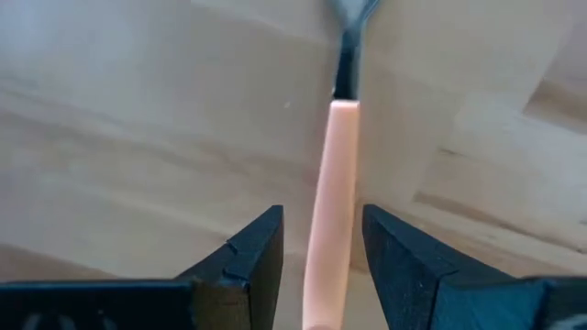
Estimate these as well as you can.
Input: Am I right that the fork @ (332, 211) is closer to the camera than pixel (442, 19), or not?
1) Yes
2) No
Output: 2) No
